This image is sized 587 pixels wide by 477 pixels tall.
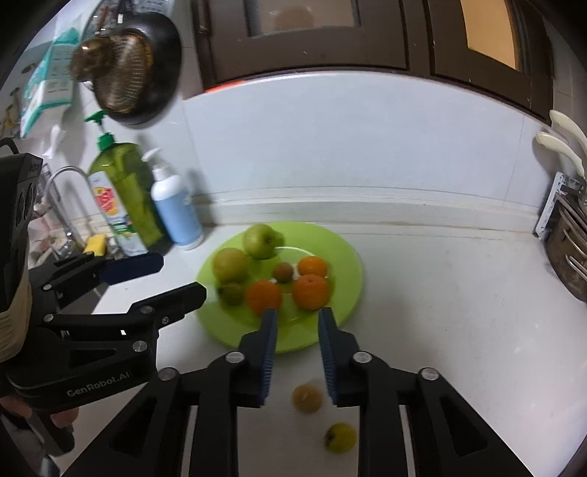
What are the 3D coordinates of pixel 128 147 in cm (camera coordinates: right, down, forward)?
(-27.3, -15.7, 28.3)

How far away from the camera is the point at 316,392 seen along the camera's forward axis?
0.166 m

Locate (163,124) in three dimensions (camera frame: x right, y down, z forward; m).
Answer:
(-0.234, -0.210, 0.326)

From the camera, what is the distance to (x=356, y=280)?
0.263 m

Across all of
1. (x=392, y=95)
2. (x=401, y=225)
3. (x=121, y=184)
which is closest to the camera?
(x=392, y=95)

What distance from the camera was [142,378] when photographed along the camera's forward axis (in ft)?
0.227

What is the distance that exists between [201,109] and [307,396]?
0.411m

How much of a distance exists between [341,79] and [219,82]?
0.743 ft

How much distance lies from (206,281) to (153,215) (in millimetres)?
170

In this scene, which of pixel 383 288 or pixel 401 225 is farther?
pixel 401 225

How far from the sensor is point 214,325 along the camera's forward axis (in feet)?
0.781

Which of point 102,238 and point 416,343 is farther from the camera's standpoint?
point 102,238

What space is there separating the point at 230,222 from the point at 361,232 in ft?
0.794

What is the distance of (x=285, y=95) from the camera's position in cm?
28.4

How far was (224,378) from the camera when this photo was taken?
0.062 metres

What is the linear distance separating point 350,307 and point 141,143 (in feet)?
1.526

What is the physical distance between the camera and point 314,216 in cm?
39.3

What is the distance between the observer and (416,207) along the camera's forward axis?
345 mm

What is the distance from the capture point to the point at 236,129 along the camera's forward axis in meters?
0.327

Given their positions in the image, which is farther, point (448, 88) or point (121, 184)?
point (121, 184)

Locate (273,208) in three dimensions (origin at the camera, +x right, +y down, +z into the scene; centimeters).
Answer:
(-3.5, -5.3, 39.6)

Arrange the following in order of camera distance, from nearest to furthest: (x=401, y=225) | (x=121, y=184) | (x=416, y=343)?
(x=416, y=343)
(x=121, y=184)
(x=401, y=225)

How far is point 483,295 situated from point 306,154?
1.115ft
